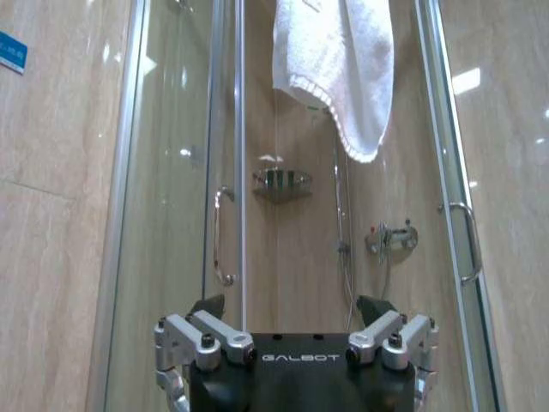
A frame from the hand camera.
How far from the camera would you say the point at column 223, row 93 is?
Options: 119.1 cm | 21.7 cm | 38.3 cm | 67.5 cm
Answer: 67.5 cm
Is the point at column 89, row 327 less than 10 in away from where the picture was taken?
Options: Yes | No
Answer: No
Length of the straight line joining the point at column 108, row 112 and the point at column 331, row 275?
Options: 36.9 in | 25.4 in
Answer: 36.9 in
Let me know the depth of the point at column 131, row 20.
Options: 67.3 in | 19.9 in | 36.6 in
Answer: 36.6 in
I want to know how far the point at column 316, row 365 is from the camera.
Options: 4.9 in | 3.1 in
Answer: 4.9 in
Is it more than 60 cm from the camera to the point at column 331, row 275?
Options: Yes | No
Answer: Yes
